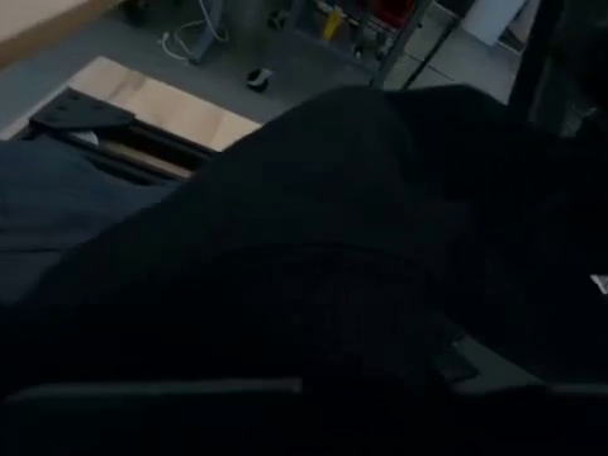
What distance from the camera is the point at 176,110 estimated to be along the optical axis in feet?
1.430

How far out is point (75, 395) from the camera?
0.120ft

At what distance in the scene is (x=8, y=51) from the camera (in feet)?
1.168

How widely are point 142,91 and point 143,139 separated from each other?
0.087 meters

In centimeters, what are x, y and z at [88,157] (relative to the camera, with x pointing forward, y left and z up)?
(34.7, 17.8, 5.8)

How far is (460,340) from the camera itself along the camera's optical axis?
7.0 cm

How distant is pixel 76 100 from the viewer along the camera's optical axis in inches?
14.68

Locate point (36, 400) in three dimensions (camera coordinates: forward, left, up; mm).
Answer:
(36, 23, -15)

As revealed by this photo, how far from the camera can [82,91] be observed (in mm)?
392

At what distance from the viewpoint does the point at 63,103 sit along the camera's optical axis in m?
0.366

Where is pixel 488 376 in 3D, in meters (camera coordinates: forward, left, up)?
(0.057, -0.027, -0.022)

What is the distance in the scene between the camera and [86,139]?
0.352m

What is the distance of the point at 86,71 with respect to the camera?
1.368 ft
